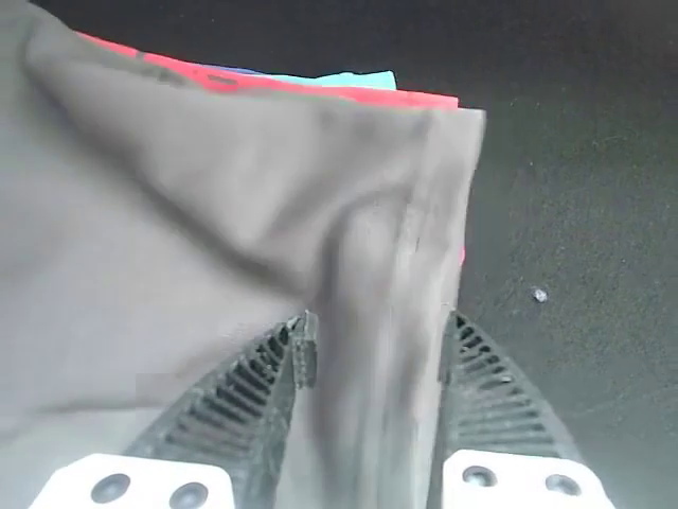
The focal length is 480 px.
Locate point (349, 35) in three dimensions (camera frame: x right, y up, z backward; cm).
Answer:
(-0.3, 12.3, -26.9)

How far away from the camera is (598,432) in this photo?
26.9 cm

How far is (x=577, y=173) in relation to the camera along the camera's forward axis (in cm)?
29.7

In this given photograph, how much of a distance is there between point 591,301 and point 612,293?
1.7cm

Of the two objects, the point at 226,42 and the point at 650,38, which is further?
the point at 650,38

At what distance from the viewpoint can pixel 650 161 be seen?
1.032ft

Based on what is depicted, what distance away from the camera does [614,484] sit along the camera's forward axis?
257mm

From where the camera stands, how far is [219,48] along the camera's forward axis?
0.247 m

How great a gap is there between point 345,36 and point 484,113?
0.303 feet

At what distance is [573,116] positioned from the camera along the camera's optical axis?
0.303 m

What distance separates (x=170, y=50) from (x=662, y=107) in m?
0.314

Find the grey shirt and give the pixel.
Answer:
(191, 212)

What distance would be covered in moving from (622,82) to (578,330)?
0.561 ft

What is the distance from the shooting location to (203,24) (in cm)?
24.7

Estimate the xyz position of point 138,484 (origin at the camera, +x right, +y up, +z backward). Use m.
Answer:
(-0.030, -0.032, -0.066)

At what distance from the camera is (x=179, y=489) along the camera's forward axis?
0.066 meters
